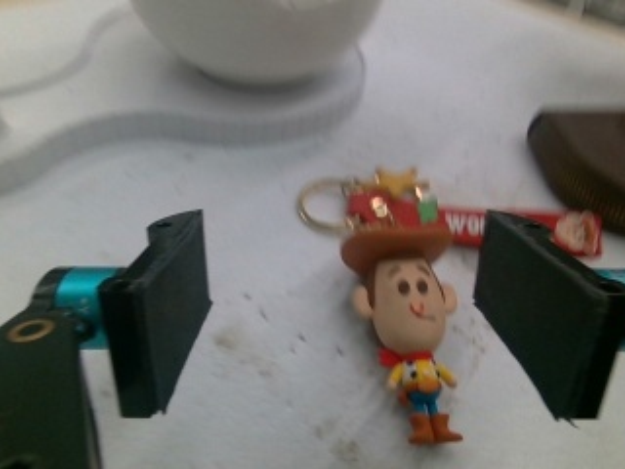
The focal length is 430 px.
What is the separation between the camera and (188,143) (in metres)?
0.216

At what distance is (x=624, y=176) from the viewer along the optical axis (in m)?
0.214

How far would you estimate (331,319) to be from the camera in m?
0.158

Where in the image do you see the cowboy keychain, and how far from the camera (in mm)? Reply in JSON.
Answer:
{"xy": [405, 329], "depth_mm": 138}

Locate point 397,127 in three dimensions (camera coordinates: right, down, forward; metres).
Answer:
(0.052, -0.066, 0.263)

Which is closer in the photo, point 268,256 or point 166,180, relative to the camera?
point 268,256

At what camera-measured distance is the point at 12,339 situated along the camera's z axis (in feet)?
0.202

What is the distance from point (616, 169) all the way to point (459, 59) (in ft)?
0.602

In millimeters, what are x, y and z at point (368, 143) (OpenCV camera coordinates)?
(32, -53, 246)

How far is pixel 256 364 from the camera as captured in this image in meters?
0.141

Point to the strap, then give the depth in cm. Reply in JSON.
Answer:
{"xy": [465, 225], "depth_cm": 19.6}

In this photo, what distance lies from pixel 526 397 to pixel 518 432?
14 mm

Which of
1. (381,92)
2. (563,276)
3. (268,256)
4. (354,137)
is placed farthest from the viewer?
(381,92)

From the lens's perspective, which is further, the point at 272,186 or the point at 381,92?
the point at 381,92

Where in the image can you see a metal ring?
(321, 204)

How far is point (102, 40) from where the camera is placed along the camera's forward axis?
9.90 inches

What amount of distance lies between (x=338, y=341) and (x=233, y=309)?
0.040m

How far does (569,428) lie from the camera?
14.3 cm

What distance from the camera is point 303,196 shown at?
204mm

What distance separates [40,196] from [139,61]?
0.340ft
